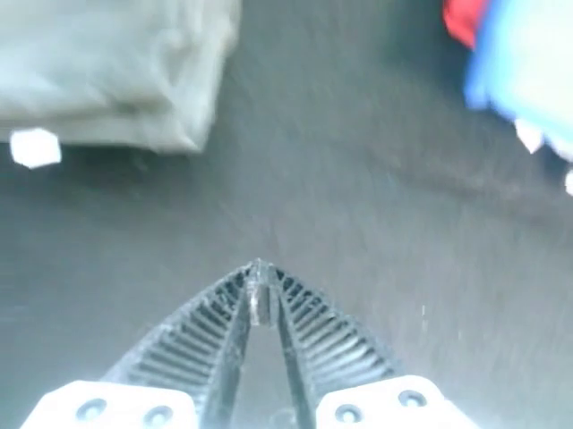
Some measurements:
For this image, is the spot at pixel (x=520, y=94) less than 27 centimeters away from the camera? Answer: yes
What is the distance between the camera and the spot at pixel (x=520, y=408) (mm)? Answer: about 215 millimeters
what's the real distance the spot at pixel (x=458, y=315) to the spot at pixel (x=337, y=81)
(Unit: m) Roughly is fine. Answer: about 0.14 meters
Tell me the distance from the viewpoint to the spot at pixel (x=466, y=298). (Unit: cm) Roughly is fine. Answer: about 21 centimeters
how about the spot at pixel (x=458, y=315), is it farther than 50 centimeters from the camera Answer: no
